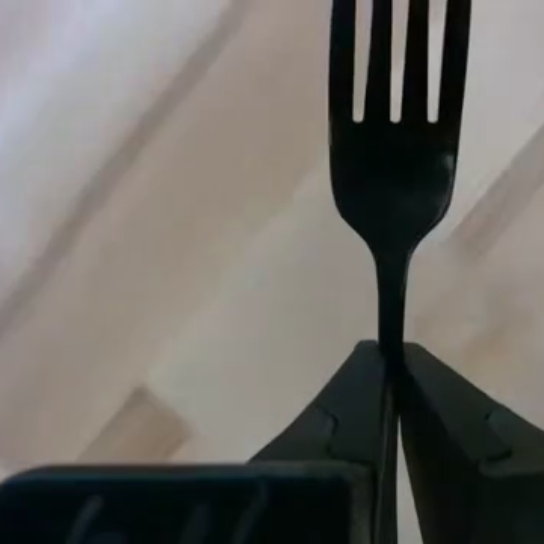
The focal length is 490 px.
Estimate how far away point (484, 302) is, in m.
0.147
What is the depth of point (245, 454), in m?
0.154
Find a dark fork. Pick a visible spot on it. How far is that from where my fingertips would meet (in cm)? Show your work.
Where the fingertips would meet: pixel (391, 362), depth ≈ 11.0 cm
Dark fork: pixel (393, 157), depth ≈ 9.2 cm
Ahead = object depth - fingertip depth = 9.2 - 11.0 = -1.8 cm
Right of the fingertips ≈ -0.1 cm
Down from the fingertips ≈ -4.1 cm
Total distance = √(ahead² + right² + down²) = √((-1.8)² + (-0.1)² + (-4.1)²) = 4.5 cm
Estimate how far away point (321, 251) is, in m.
0.148
